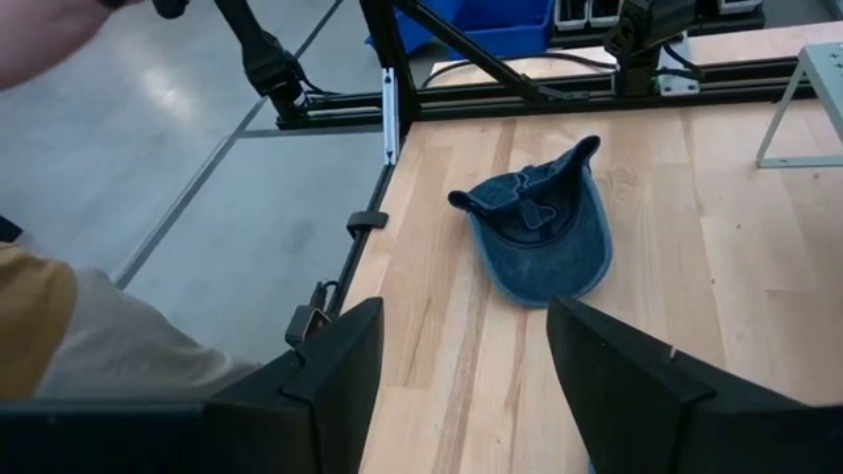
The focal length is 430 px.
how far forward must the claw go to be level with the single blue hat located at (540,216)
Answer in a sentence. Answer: Along the tool axis, the single blue hat located at (540,216) sits beyond the tool tip by 41.4 cm.
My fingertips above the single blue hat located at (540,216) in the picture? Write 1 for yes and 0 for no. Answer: 0.
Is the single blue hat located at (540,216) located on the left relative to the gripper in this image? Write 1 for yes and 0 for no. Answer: 0
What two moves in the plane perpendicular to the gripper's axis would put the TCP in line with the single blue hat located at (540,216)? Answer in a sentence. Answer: To line the gripper up with the single blue hat located at (540,216) in its own frame, it should move 13.6 cm to the right and 10.5 cm down.
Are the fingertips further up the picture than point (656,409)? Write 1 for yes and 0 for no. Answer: 1.
